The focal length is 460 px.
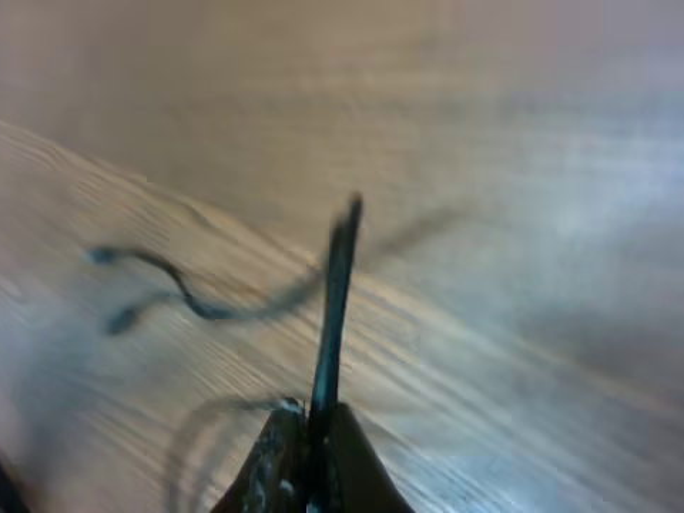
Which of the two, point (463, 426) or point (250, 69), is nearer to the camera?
point (463, 426)

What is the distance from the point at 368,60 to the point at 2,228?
47.1 cm

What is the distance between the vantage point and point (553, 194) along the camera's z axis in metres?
0.199

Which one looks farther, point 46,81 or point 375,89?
point 46,81

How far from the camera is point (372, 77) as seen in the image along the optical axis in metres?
0.246

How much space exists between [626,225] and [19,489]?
0.594m

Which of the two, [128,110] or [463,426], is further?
[128,110]

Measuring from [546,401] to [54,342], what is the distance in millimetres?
431

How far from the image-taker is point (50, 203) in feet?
1.430

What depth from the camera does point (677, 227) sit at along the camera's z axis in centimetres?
17.7

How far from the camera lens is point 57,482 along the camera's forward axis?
0.429m

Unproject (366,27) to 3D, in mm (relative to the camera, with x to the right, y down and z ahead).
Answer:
(13, -123, 248)

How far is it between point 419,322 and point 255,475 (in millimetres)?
174

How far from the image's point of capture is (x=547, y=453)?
20.0 centimetres

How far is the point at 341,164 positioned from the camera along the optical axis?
257mm

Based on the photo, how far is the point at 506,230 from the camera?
21.0cm

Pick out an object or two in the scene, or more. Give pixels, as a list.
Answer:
- cord (337, 308)

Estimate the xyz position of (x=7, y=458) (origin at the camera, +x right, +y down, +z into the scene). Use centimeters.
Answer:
(-36.5, 22.0, 48.9)
